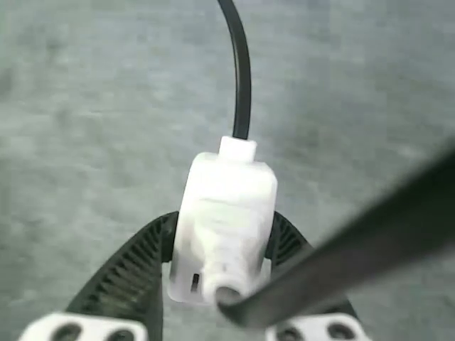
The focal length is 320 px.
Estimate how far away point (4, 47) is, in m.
0.20
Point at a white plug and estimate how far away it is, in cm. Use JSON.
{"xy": [225, 222], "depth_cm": 11.2}
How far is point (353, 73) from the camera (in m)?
0.20
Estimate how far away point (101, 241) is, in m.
0.21
